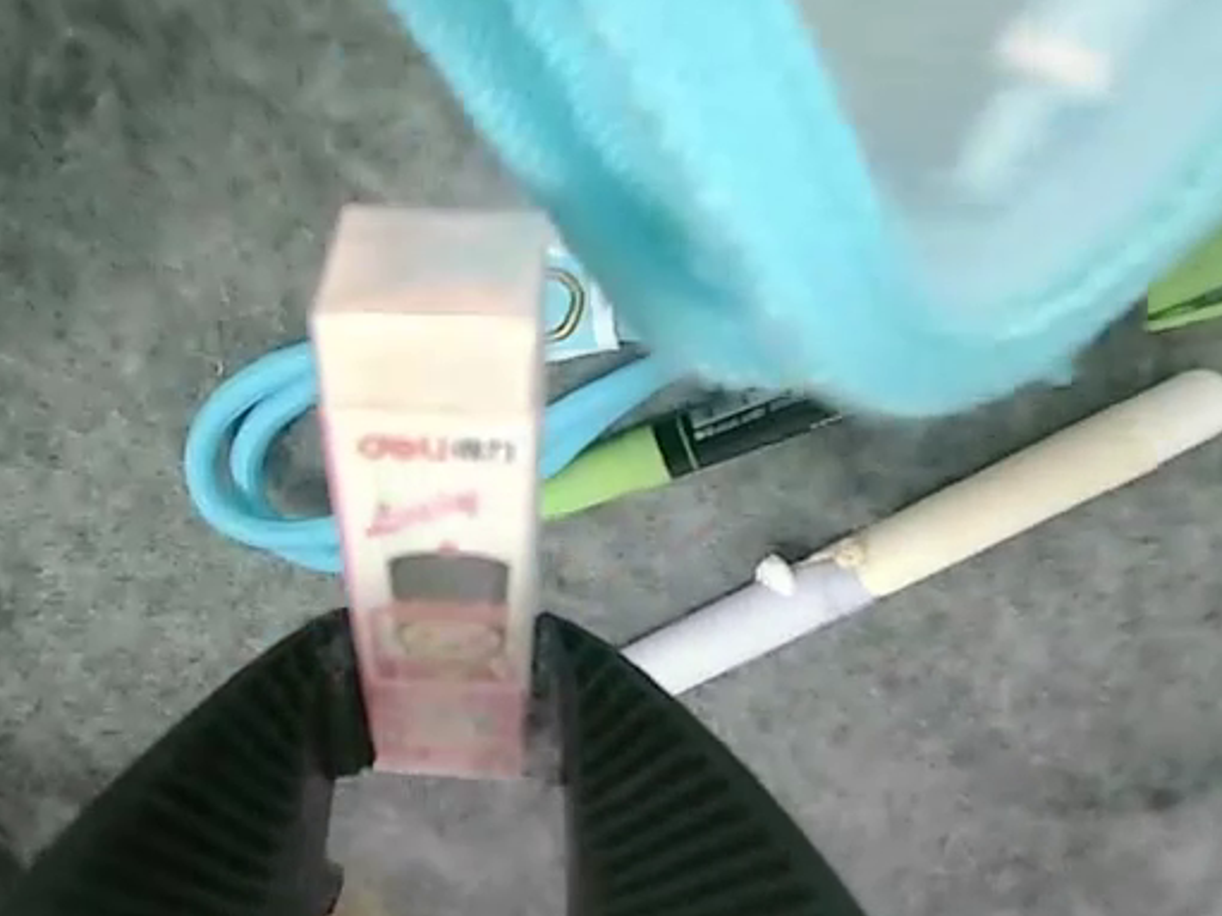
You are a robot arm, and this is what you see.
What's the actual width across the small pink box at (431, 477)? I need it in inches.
0.8 in.
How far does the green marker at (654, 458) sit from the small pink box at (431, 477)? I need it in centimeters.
8.7 cm.
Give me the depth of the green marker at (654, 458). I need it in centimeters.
18.2 cm.
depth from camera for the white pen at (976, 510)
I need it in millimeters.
184 mm.
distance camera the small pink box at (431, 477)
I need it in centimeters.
10.1 cm.
